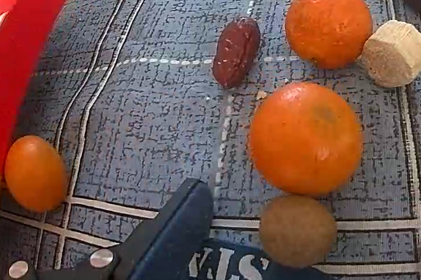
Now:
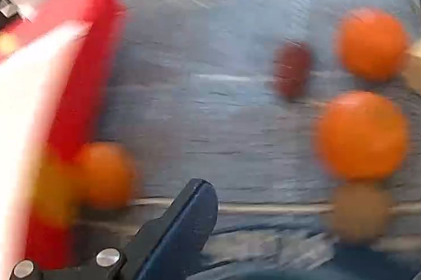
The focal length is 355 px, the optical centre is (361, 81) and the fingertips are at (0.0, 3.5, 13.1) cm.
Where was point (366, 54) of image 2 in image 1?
[322, 38]
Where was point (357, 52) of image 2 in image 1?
[312, 35]
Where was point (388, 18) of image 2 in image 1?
out of view
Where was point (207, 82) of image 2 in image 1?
[150, 68]
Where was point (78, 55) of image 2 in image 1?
[15, 39]
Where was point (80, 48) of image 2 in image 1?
[18, 31]
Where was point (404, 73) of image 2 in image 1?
[366, 60]
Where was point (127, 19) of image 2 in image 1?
out of view
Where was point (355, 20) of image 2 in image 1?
out of view
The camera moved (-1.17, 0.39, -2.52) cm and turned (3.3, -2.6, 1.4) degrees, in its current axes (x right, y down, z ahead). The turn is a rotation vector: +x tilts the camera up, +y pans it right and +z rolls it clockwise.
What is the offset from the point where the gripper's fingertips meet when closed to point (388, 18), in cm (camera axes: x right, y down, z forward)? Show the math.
In image 1: out of view, so can't triangulate
Estimated depth ≈ 15.3 cm
Right of the camera = (x - centre x) × depth / focal length = (388 - 361) × 15.3 / 355 = 1.2 cm
Down from the camera = (y - centre y) × depth / focal length = (18 - 81) × 15.3 / 355 = -2.7 cm
Offset = (right, down, depth) - fingertips = (1.2, -2.7, 15.3) - (0.0, 3.5, 13.1) = (1.2, -6.2, 2.2) cm
Between the fingers? no
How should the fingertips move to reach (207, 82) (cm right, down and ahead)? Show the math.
In image 1: (150, 68)
Lens distortion: too large to triangulate
Estimated depth ≈ 17.0 cm
Right of the camera ≈ -7.9 cm
Down from the camera ≈ 0.1 cm
Offset = (right, down, depth) - fingertips = (-7.9, 0.1, 17.0) - (0.0, 3.5, 13.1) = (-7.9, -3.4, 3.9) cm
Between the fingers? no
